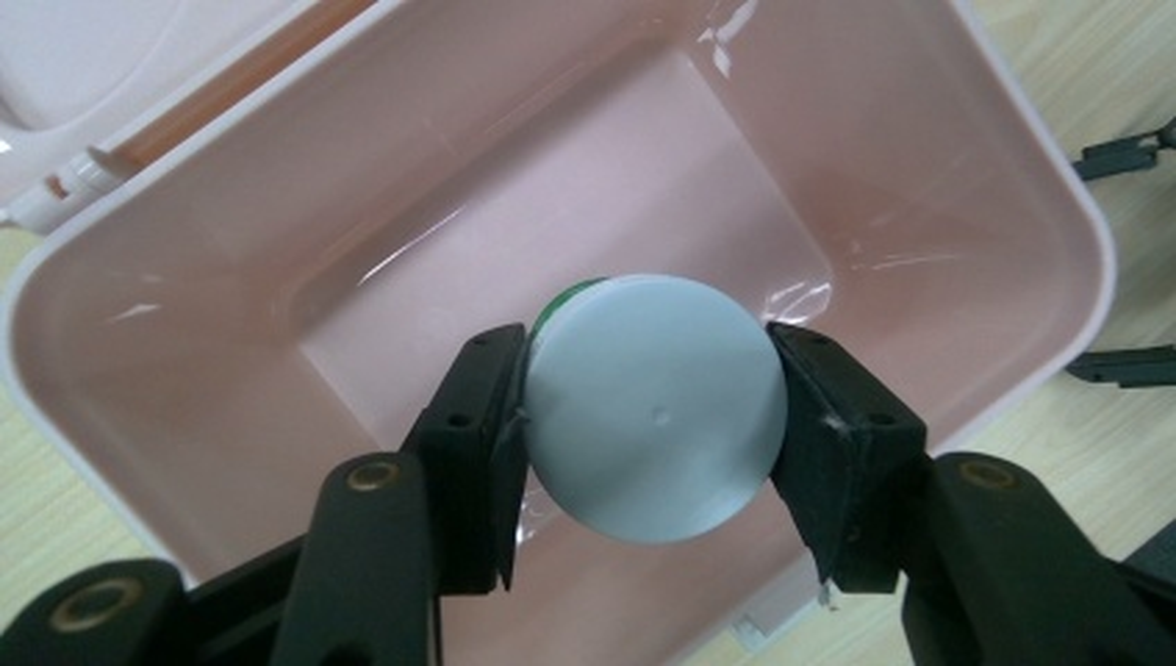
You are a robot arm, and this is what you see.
Q1. 0.02 m of clearance, enough for the grey-capped bottle? Answer yes or no.
A1. no

Q2. what is distance of the grey-capped bottle to the camera
(Unit: metres)
A2. 0.090 m

Q3. Between the grey-capped bottle at x=650, y=403 and the open pink box at x=181, y=278, what's the distance (metres)?
A3. 0.152 m

Q4. In this picture, how far from the camera is the open pink box (metres)?
A4. 0.172 m

